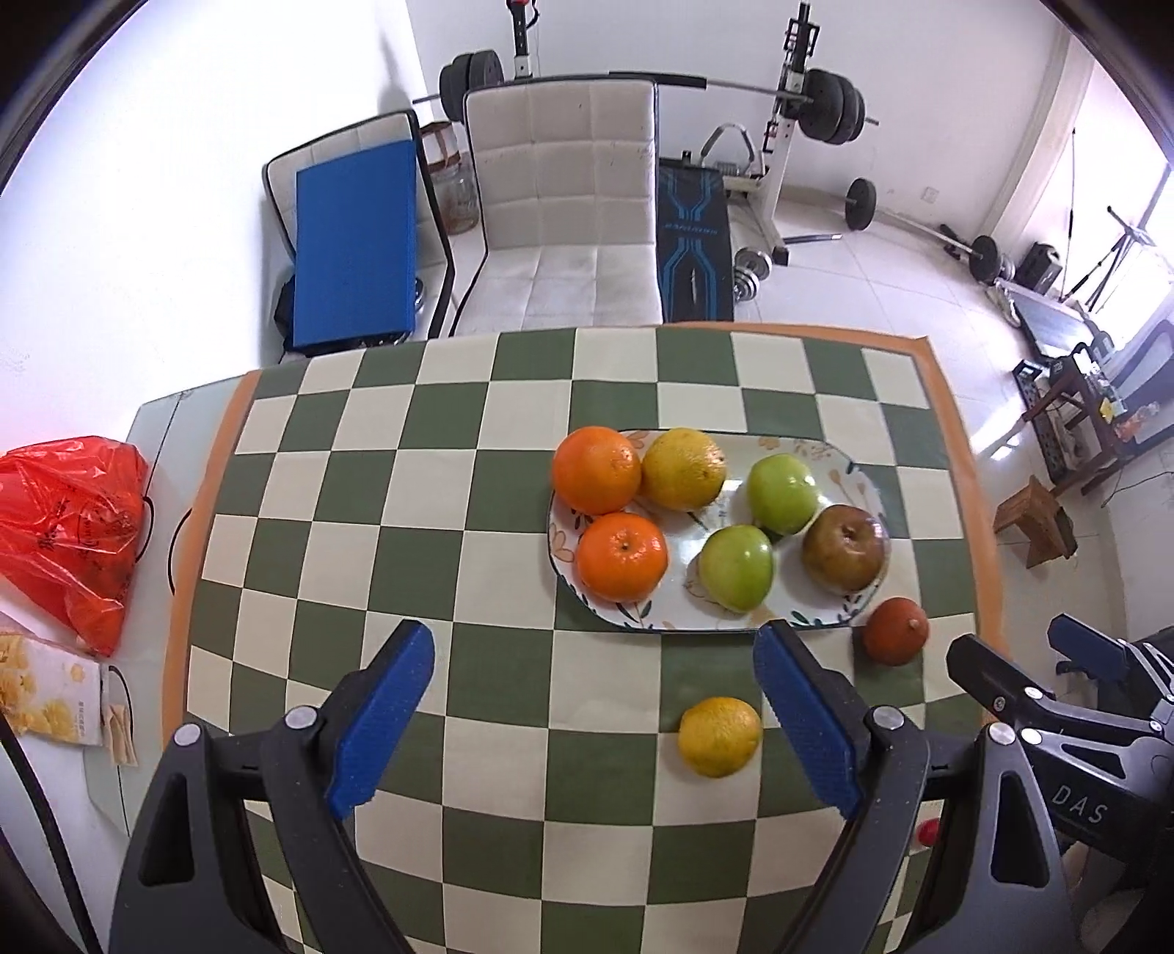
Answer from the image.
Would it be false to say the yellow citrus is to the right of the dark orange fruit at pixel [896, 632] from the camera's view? yes
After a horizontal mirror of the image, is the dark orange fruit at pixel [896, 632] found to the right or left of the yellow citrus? left
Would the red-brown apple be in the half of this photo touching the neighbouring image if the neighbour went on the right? yes
